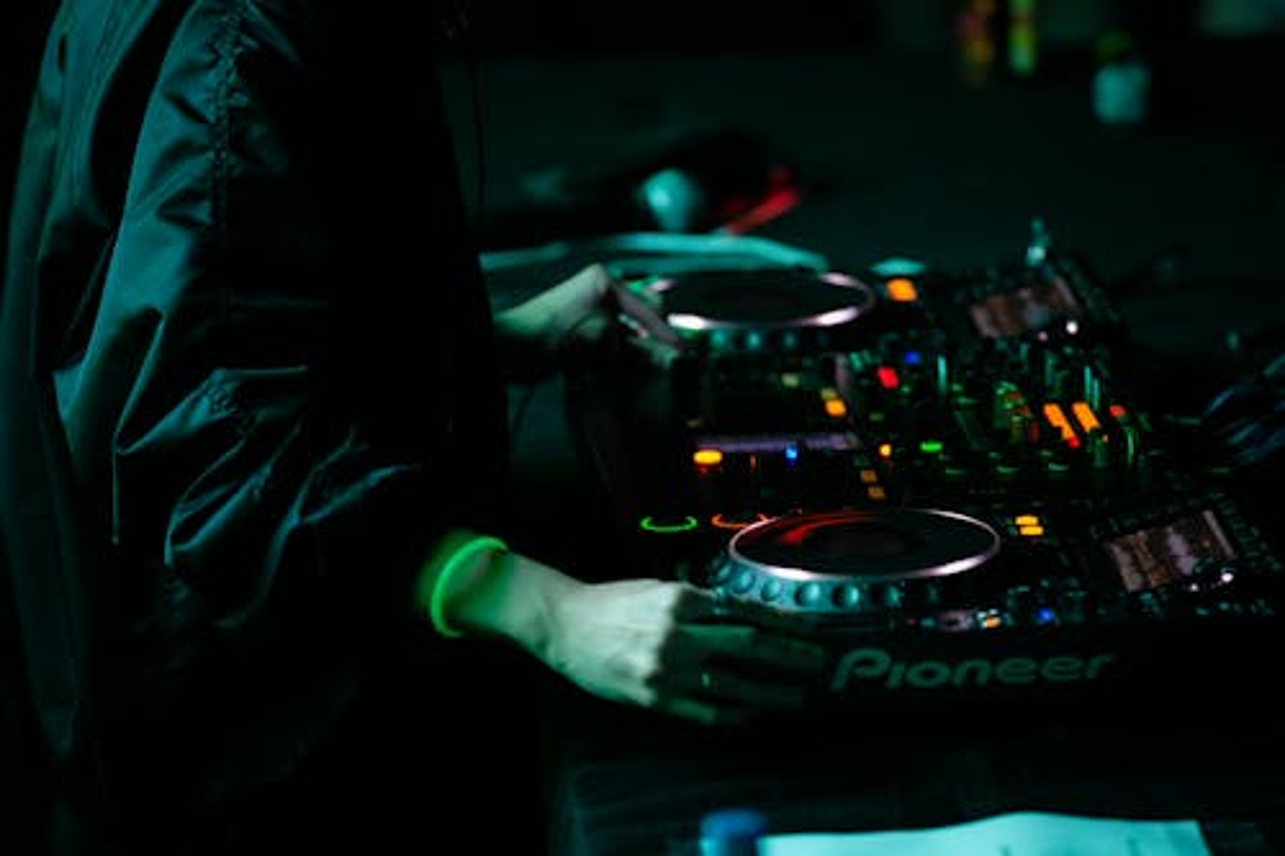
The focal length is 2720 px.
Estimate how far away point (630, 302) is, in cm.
251.7
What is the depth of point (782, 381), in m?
2.266
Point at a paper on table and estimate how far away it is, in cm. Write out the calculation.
Location: (1006, 839)
Edges: (759, 844), (1201, 839)
Size in the image = √((1201 − 759)² + (844 − 839)²) = 442 px
Real size ≈ 27.9 cm
Depth = focal length × real size / size in the image = 2720 × 27.9 / 442 = 171.7 cm
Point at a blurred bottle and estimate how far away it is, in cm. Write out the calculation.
Location: (1121, 80)
Edges: (1116, 26), (1124, 124)
Size in the image = √((1124 − 1116)² + (124 − 26)²) = 98 px
Real size ≈ 14.5 cm
Depth = focal length × real size / size in the image = 2720 × 14.5 / 98 = 402.4 cm
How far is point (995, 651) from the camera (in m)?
1.761
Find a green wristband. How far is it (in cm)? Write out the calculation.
Location: (451, 571)
Edges: (433, 625), (481, 535)
Size in the image = √((481 − 433)² + (625 − 535)²) = 102 px
Real size ≈ 7.0 cm
Depth = focal length × real size / size in the image = 2720 × 7.0 / 102 = 186.7 cm
